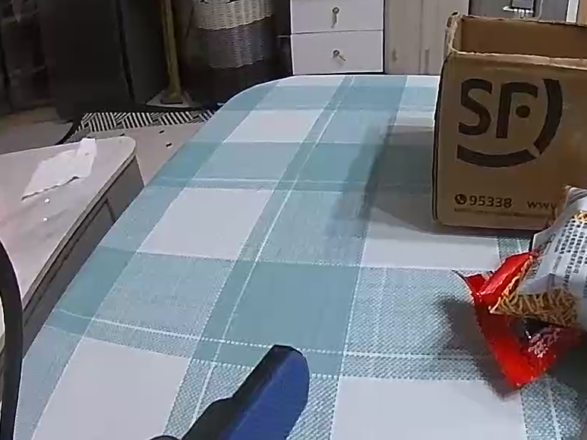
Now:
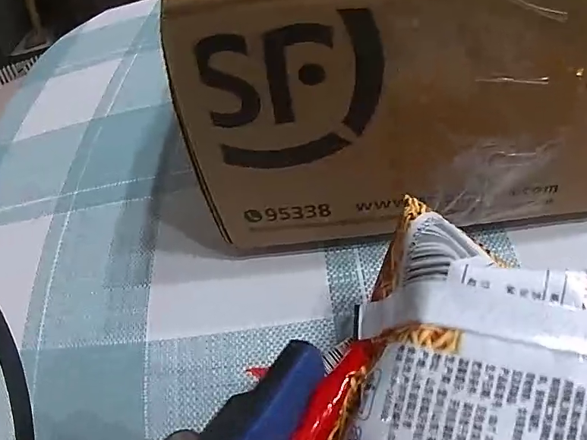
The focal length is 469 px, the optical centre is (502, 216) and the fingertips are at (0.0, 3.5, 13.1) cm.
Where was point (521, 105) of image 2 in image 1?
out of view
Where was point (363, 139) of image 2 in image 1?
[542, 156]
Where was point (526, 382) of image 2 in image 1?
out of view
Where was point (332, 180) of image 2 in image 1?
[518, 182]
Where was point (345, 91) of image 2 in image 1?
[539, 124]
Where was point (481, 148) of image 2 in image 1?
out of view
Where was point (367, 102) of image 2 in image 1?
[549, 134]
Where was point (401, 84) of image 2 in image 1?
[567, 126]
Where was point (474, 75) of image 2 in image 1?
out of view
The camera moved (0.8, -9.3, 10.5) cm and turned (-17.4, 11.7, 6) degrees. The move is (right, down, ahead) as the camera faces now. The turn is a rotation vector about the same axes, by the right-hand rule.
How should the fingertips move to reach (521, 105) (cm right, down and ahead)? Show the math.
Same point in image 1: out of view, so can't triangulate
Depth by eye: about 16.1 cm
Right of the camera = (x - centre x) * depth / focal length = (521 - 502) * 16.1 / 469 = 0.7 cm
Down from the camera = (y - centre y) * depth / focal length = (105 - 216) * 16.1 / 469 = -3.8 cm
From the fingertips = (right, down, depth) - fingertips = (0.7, -3.8, 16.1) - (0.0, 3.5, 13.1) = (0.7, -7.3, 3.0) cm
Would closing now pinch that exact spot? no
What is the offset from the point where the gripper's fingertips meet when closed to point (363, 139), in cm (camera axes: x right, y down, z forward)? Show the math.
Same point in image 1: (542, 156)
Lens distortion: small
Corrected for the turn = (542, 156) rotated by (17.4, -11.7, -6) degrees = (429, 0)
Disparity in y = 0 - 139 = -139 px
Pixels from centre = 0 - 216 = -216 px
Depth = (focal length * move down - pixels from centre * move ahead) / disparity = (469 * (-9.3) - (-216) * 10.5) / (-139) = (-4361.7 - (-2268)) / (-139) = -2093.7 / (-139) = 15.1 cm
Right of the camera: about -4.6 cm
Down from the camera: about -2.6 cm
From the fingertips = (right, down, depth) - fingertips = (-4.6, -2.6, 15.1) - (0.0, 3.5, 13.1) = (-4.6, -6.1, 2.0) cm
Would closing now pinch that exact spot? no
